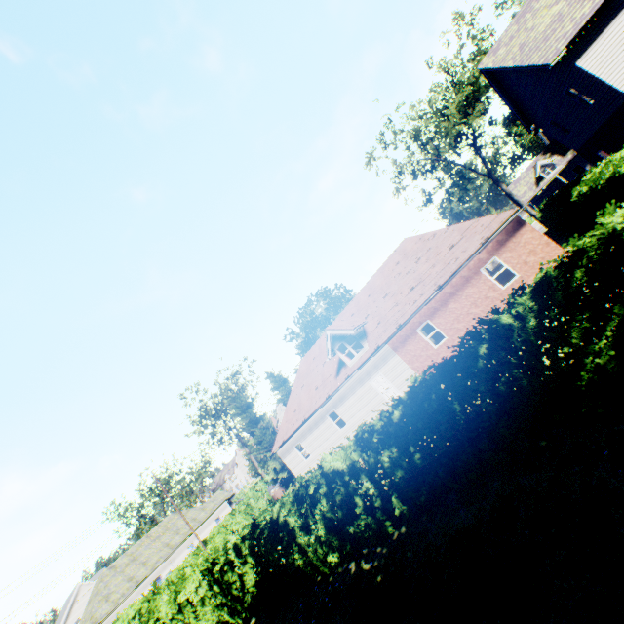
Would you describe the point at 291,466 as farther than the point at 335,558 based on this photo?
Yes

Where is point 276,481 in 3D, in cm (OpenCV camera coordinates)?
(-343, 1632, 3009)

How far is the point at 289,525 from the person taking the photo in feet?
27.7

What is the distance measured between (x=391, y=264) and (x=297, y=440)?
53.6 ft

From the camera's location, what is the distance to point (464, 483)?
22.4 feet

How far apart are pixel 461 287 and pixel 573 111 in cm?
1137

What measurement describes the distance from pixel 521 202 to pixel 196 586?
3729 cm

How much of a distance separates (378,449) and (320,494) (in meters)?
2.36

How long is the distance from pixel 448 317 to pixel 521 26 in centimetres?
1652

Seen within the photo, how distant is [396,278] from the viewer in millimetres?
22422

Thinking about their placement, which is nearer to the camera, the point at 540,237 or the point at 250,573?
the point at 250,573

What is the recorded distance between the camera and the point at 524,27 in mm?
16984

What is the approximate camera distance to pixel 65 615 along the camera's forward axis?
59688 mm

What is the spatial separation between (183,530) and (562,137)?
2404 inches

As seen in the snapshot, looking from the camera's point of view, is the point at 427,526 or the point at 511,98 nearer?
the point at 427,526

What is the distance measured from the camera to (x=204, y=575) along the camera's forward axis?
1050cm

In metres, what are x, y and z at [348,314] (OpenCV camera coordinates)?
(3.09, 0.21, 26.38)

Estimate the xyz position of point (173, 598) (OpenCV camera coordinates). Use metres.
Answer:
(-5.06, 10.42, 11.36)

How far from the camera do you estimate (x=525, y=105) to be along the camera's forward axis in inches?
819

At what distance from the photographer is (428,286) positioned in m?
19.0

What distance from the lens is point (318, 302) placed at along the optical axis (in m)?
37.2

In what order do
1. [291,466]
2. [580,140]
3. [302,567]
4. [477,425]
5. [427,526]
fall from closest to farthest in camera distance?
1. [477,425]
2. [427,526]
3. [302,567]
4. [580,140]
5. [291,466]

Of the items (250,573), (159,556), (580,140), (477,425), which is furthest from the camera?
(159,556)
